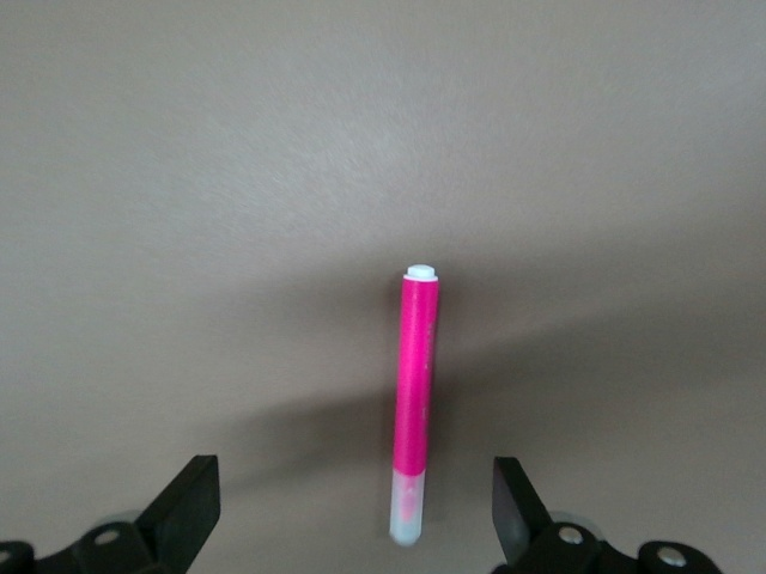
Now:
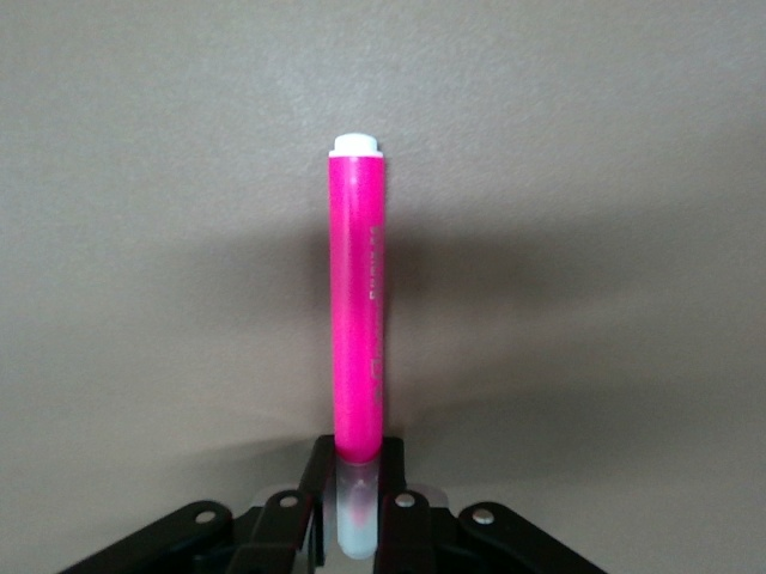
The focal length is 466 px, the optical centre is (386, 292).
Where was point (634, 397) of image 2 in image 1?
[595, 413]
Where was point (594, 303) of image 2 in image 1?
[562, 355]
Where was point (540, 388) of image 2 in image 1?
[534, 412]
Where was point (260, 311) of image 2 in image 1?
[351, 378]
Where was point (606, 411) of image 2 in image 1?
[577, 424]
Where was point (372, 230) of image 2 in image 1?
[424, 325]
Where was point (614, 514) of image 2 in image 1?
[592, 494]
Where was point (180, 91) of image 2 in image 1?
[298, 248]
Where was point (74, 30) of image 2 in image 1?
[235, 218]
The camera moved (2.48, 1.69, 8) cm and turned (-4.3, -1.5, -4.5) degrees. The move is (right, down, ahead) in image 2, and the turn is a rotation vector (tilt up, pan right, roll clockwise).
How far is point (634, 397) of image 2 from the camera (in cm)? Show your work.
In image 1: (595, 413)
Lens distortion: small
Without the rotation = (595, 413) rotated by (4.3, 1.5, 4.5) degrees = (597, 394)
Parallax in x = 597 - 634 = -37 px
Pixels from centre = 597 - 386 = 211 px
Depth = (focal length * move right - pixels from centre * move ahead) / parallax = (466 * 2.48 - 211 * 8) / (-37) = (1155.68 - 1688) / (-37) = -532.32 / (-37) = 14.4 cm
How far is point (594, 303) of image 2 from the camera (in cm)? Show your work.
In image 1: (562, 355)
Lens distortion: small
Without the rotation = (562, 355) rotated by (4.3, 1.5, 4.5) degrees = (570, 334)
Parallax in y = 334 - 303 = 31 px
Pixels from centre = 334 - 292 = 42 px
Depth = (focal length * move down - pixels from centre * move ahead) / parallax = (466 * 1.69 - 42 * 8) / 31 = (787.54 - 336) / 31 = 451.54 / 31 = 14.6 cm
